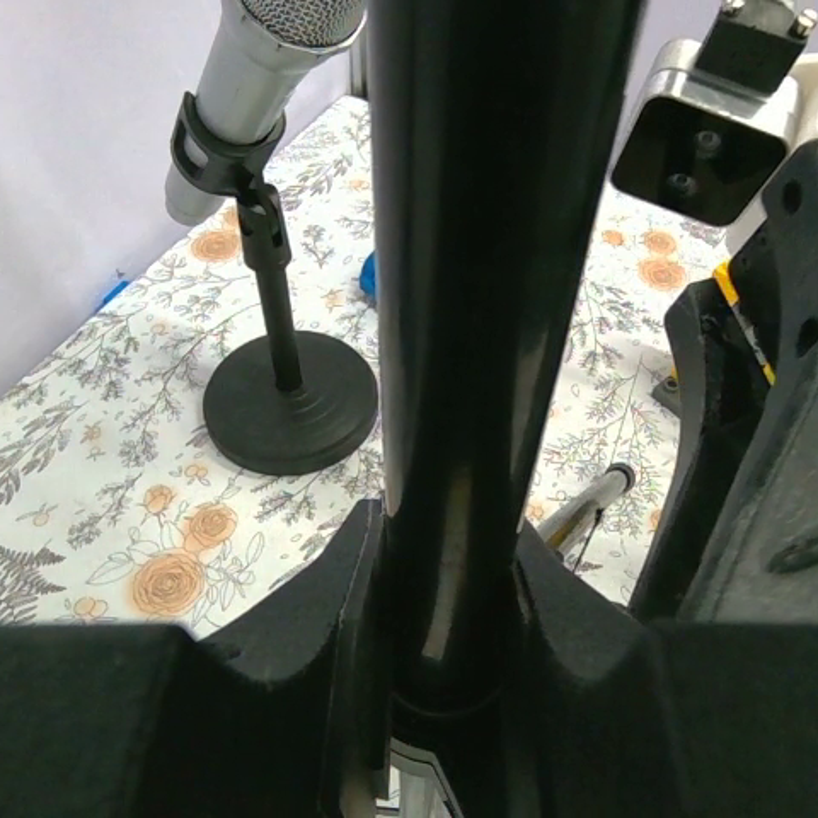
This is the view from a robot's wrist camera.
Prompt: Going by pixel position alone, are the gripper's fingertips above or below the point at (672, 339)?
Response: below

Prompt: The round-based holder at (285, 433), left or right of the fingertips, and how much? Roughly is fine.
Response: left by 10 centimeters

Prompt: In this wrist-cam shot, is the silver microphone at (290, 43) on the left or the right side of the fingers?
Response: left

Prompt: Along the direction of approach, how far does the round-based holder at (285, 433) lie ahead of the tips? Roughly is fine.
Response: 20 centimeters

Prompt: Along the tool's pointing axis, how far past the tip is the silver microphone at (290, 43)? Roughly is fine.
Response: 16 centimeters

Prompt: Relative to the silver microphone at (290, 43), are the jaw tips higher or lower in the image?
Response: lower

